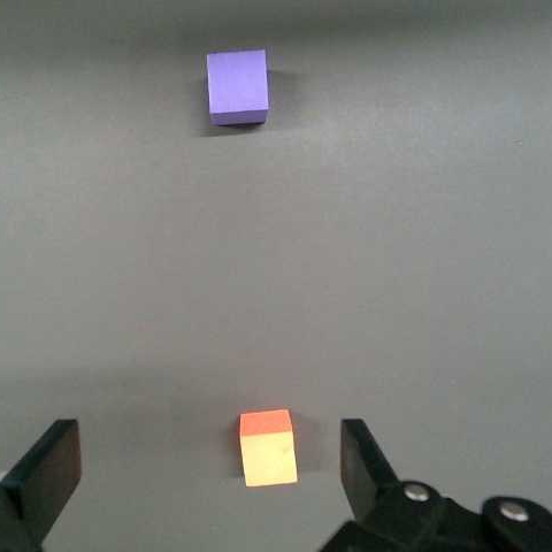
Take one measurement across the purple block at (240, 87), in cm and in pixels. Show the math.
True size: about 6.1 cm
Opposite edges: (208, 90), (266, 86)
Size in the image = sqrt((266 - 208)^2 + (90 - 86)^2) = 58 px
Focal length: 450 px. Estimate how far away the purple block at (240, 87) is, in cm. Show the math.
Distance from the camera = focal length * true size / size in the image = 450 * 6.1 / 58 = 47.3 cm
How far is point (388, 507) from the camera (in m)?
0.10
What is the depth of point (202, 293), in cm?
54.5
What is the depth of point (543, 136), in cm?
51.1
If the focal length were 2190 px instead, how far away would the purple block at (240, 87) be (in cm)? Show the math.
Distance from the camera = focal length * true size / size in the image = 2190 * 6.1 / 58 = 230.3 cm
